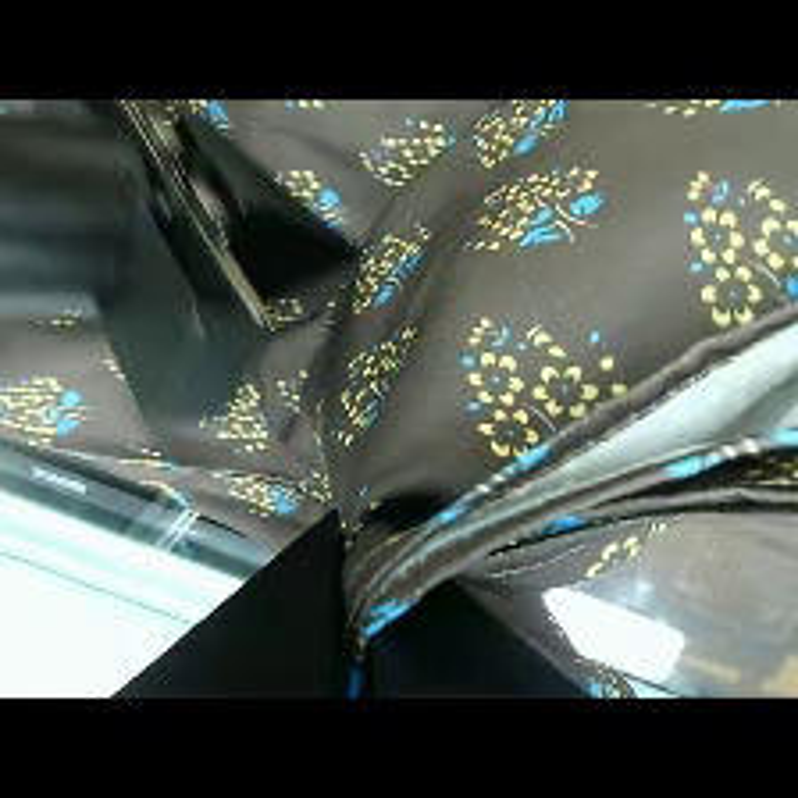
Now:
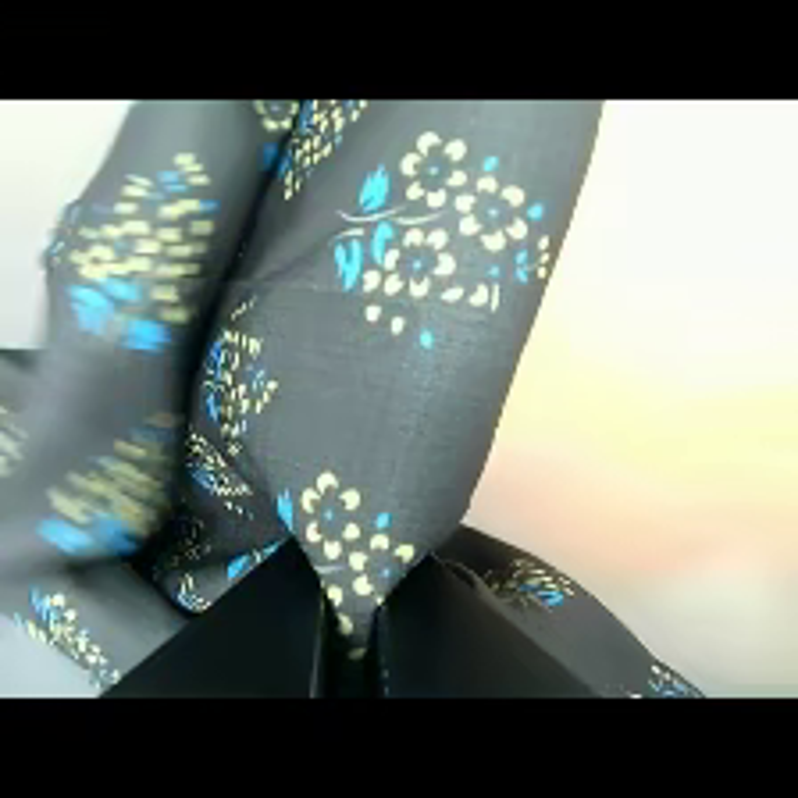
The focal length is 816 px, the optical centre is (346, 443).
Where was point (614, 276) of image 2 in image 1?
out of view
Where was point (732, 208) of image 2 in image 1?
out of view
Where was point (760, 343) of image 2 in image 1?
out of view
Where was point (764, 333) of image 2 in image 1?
out of view
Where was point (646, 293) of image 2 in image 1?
out of view
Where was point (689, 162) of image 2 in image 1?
out of view
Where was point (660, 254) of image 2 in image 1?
out of view
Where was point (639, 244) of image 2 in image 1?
out of view
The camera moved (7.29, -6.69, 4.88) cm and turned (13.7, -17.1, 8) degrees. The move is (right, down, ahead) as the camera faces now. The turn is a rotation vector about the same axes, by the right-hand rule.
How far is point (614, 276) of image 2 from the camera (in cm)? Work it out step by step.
In image 1: out of view, so can't triangulate
Estimated depth ≈ 23.1 cm
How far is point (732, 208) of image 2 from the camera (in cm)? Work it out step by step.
In image 1: out of view, so can't triangulate
Estimated depth ≈ 21.4 cm
